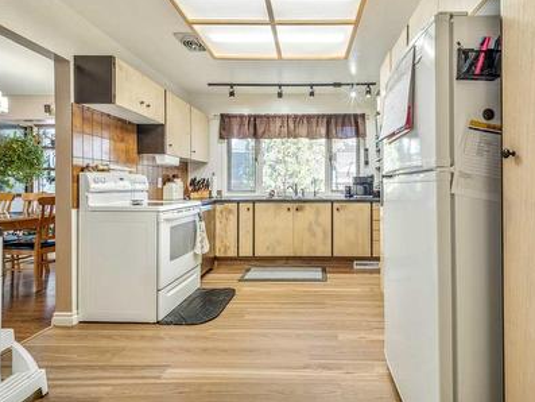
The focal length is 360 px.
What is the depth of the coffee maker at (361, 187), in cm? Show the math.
Edge pixels: (352, 186), (373, 186)
True span ≈ 29.0 cm
Span in the image = 373 − 352 = 21 px
Distance = focal length × true span / span in the image = 360 × 29.0 / 21 = 497.1 cm
